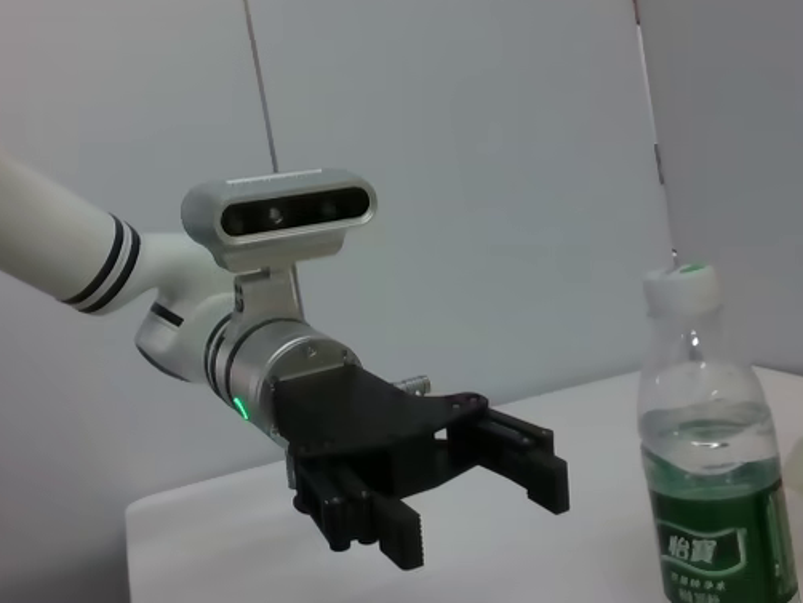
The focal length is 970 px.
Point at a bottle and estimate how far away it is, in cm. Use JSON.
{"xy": [707, 450], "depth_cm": 42.2}
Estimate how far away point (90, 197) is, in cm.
82.9
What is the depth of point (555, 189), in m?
0.978
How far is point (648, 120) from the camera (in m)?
1.010
